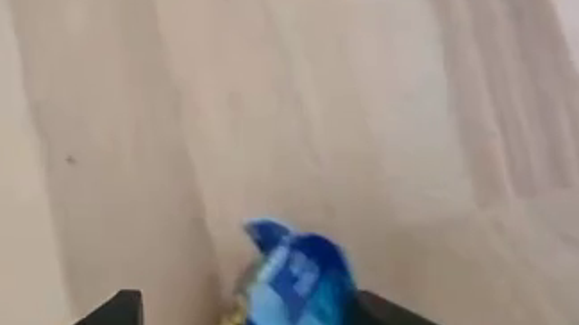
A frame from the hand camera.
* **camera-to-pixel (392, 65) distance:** 5.9 in
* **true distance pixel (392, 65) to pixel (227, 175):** 1.9 in
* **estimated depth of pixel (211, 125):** 6.2 in
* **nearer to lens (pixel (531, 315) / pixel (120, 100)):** pixel (531, 315)
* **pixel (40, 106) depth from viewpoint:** 6.6 in
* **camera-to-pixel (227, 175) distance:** 6.1 in
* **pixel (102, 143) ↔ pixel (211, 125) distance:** 1.3 in
